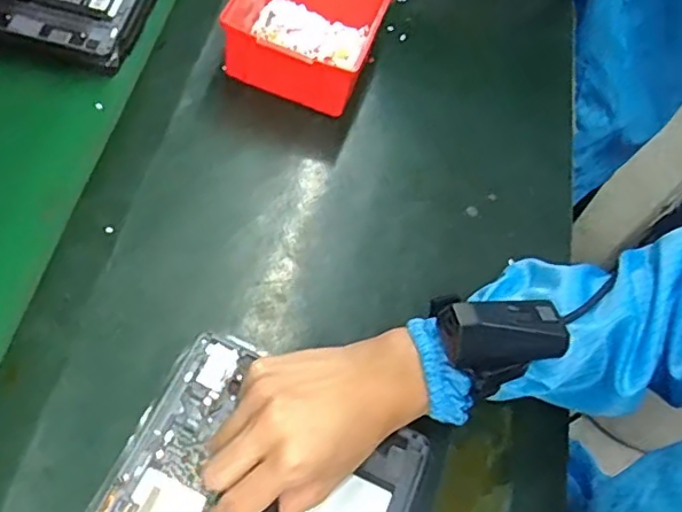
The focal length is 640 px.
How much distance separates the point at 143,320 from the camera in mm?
445

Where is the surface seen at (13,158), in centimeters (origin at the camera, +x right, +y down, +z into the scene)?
(-26.1, -7.7, 50.4)

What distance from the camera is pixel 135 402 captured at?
16.51 inches

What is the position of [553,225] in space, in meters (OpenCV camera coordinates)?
(0.179, -0.026, 0.543)

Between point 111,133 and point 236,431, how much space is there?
0.289m

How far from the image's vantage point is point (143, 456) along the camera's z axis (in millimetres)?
387

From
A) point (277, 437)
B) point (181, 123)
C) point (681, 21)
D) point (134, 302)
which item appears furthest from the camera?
point (681, 21)

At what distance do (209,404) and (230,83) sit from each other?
0.296 metres

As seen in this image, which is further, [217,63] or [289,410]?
[217,63]

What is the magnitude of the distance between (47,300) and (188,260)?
9.9cm

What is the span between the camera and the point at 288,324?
458mm

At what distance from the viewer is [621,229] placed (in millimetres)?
1430

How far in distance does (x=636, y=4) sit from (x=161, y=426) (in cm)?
66.3

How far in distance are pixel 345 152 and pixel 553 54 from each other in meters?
0.273

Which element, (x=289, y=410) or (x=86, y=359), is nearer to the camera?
(x=289, y=410)

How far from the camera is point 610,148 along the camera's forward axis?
91.9 cm

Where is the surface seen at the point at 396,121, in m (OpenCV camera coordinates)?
(0.050, -0.123, 0.579)

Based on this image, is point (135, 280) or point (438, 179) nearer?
point (135, 280)

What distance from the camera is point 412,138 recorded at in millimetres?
579

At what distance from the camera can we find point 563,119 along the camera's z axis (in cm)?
62.6

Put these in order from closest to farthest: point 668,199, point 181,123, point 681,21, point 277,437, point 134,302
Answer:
point 277,437, point 134,302, point 181,123, point 681,21, point 668,199

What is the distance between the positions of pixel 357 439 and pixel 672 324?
203 mm

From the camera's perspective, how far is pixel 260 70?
54.5 cm
